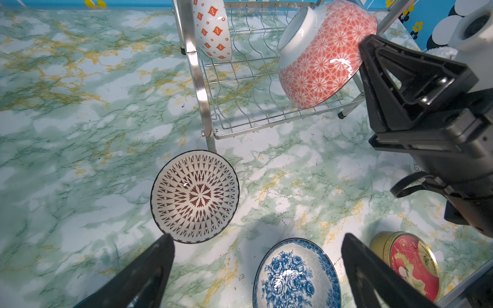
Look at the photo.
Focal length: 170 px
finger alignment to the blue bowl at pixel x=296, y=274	right: 0.07 metres / down: 0.20 metres
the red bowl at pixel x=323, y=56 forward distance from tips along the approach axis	0.12 metres
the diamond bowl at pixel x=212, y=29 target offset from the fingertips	left: 0.06 metres / up: 0.12 metres / forward: 0.24 metres
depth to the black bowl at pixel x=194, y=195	0.28 metres
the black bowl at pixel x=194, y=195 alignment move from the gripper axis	left: 0.10 metres / down: 0.10 metres
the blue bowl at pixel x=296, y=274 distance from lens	0.27 metres
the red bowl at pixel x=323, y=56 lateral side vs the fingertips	right
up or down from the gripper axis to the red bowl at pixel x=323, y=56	up
